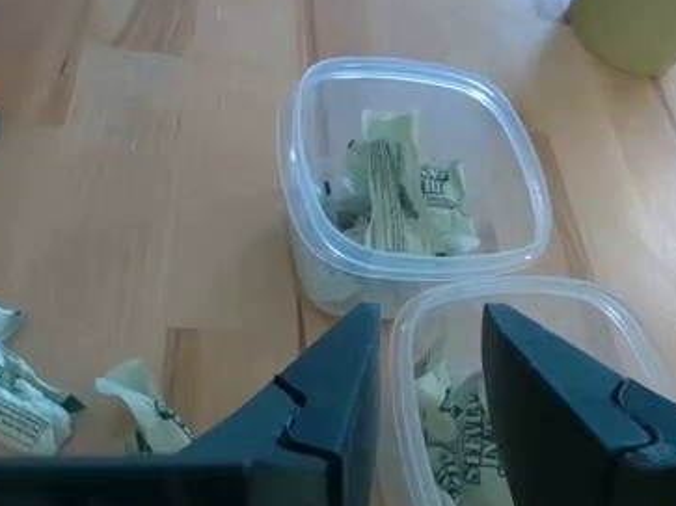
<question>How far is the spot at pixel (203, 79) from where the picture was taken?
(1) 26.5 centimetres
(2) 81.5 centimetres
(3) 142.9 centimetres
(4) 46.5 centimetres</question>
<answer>1</answer>
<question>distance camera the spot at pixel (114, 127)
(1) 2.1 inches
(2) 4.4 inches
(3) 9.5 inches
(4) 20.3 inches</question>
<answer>3</answer>
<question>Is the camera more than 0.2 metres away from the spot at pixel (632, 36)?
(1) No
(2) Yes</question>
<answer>2</answer>
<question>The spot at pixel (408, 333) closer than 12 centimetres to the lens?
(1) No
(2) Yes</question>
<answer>1</answer>
